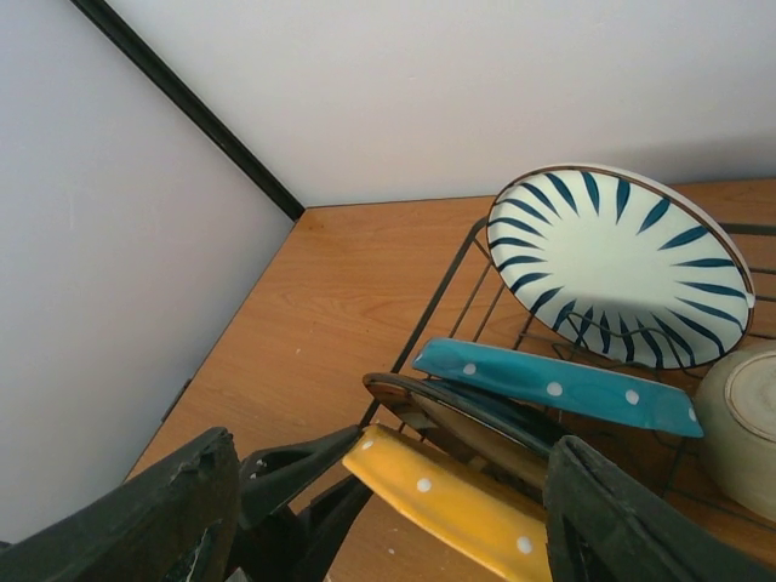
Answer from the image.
Prompt: Need the left-right offset of the small white bowl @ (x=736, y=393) wrt the fingertips. Round it. Reply in plain English.
Response: 21 cm right to line up with the small white bowl.

Prompt: How far left/right must the TCP travel to sit in line with the striped plate @ (x=599, y=243)? Round it. Tell me briefly.
Response: 15 cm right to line up with the striped plate @ (x=599, y=243).

Prompt: How far is the striped plate @ (x=599, y=243) in front of your fingers, counting only the gripper's forward direction? Round it. Tell me briefly.
Response: 26 cm or so.

